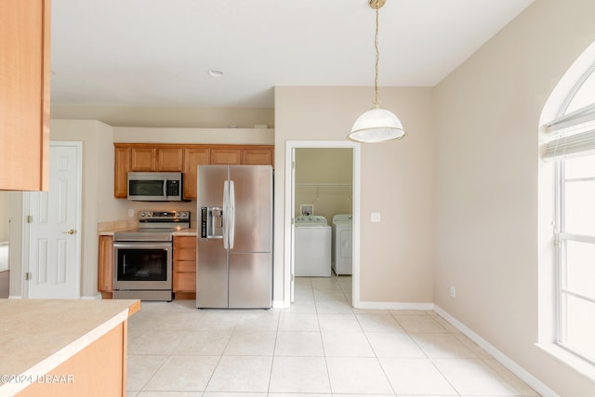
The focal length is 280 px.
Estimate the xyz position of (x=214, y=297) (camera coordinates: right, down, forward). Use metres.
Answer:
(-0.99, 1.17, 3.39)

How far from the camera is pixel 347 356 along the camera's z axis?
2.38 meters

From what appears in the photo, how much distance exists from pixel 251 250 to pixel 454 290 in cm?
226

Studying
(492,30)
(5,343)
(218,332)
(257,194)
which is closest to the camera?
(5,343)

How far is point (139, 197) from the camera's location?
3953 millimetres

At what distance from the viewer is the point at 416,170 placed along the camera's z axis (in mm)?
3457

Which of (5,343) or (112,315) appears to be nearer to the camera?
(5,343)

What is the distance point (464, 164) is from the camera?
9.21 ft

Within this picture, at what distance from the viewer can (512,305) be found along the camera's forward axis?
218 centimetres

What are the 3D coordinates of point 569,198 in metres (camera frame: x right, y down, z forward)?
(1.82, 0.00, 1.91)

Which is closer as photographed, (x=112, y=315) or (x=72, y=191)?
(x=112, y=315)

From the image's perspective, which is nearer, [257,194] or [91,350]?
[91,350]

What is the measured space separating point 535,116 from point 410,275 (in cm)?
212

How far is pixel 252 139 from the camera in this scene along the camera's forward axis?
13.3ft

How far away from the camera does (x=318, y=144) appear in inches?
136

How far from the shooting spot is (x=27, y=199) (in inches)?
139

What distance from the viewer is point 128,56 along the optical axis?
281 cm

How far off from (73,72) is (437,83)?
416cm

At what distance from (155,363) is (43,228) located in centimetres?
260

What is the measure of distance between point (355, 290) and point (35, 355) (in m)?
3.17

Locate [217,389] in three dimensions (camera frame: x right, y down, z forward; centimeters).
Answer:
(-55, 131, 195)

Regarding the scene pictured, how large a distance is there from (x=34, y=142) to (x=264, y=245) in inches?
105

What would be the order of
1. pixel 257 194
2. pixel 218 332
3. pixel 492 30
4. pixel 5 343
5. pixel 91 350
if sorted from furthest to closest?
pixel 257 194, pixel 218 332, pixel 492 30, pixel 91 350, pixel 5 343
